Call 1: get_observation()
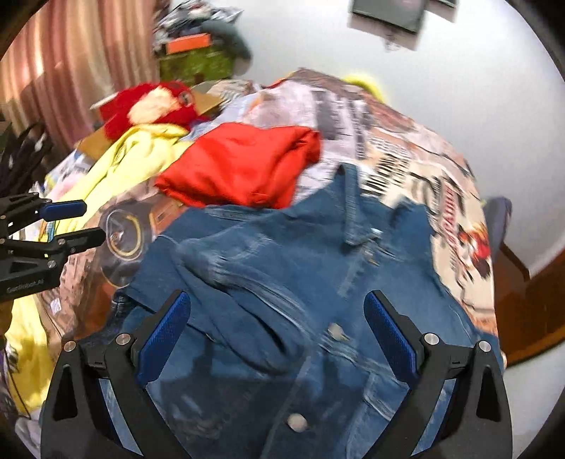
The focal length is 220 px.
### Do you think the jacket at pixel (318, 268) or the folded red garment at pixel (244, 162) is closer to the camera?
The jacket

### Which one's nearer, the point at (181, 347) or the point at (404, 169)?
The point at (181, 347)

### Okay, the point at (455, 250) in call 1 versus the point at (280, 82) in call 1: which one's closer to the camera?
The point at (455, 250) in call 1

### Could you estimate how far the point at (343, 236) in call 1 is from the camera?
Around 24.6cm

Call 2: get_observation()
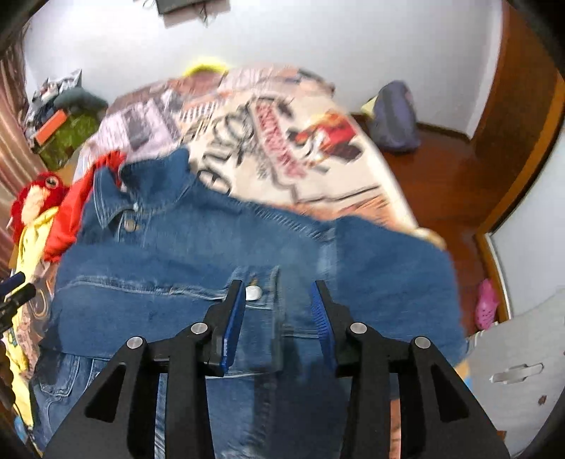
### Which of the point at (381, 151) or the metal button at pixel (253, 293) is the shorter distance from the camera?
The metal button at pixel (253, 293)

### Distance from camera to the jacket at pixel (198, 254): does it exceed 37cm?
No

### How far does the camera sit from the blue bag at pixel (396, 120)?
Around 102.4cm

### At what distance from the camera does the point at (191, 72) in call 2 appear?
Around 105.3cm

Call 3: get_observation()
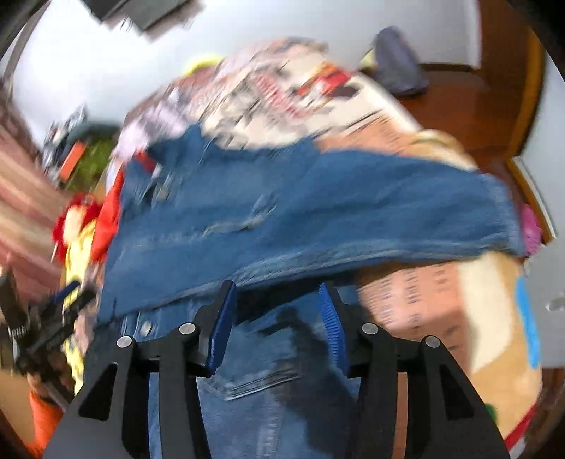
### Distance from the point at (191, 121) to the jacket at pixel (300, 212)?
Around 52.8cm

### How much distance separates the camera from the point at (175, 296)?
Around 22.2cm

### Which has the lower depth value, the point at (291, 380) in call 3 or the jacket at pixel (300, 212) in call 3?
The point at (291, 380) in call 3

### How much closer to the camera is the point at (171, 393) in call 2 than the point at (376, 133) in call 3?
20.7cm

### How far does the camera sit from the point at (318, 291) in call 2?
Around 10.3cm

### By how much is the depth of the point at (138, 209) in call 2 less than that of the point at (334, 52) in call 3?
74.9cm

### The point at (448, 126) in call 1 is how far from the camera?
Around 89.5cm

